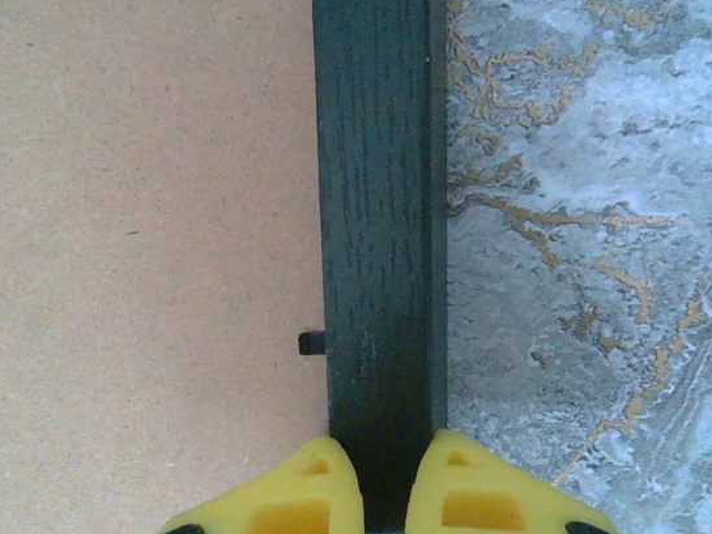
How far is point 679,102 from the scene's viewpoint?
3.51 inches

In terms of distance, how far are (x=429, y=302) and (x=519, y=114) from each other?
0.04 m

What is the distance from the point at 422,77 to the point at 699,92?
51 mm

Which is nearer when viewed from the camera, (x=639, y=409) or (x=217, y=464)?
(x=639, y=409)

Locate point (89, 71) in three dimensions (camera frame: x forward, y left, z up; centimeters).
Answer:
(12.1, 6.2, 4.6)

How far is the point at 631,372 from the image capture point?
99mm

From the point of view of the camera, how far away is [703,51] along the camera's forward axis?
0.09 meters

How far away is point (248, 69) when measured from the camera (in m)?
0.11

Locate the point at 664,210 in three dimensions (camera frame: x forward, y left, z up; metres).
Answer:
(0.092, -0.058, 0.010)

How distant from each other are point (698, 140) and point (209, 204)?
100 mm

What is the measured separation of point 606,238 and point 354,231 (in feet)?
0.16

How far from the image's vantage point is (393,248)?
0.285 ft

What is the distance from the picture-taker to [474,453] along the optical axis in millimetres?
82

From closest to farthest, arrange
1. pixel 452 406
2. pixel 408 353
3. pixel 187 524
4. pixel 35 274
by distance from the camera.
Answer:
1. pixel 187 524
2. pixel 408 353
3. pixel 452 406
4. pixel 35 274

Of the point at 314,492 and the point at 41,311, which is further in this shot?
the point at 41,311

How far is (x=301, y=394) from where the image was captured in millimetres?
120

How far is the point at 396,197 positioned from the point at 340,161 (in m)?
0.01

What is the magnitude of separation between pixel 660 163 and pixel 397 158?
0.05 m

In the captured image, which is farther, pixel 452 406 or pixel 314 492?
pixel 452 406

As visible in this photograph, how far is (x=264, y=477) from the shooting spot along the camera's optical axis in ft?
0.25

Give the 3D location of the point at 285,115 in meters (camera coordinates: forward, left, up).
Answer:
(0.110, 0.015, 0.032)

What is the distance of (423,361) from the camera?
0.09 metres

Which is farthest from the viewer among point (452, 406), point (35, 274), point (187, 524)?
point (35, 274)
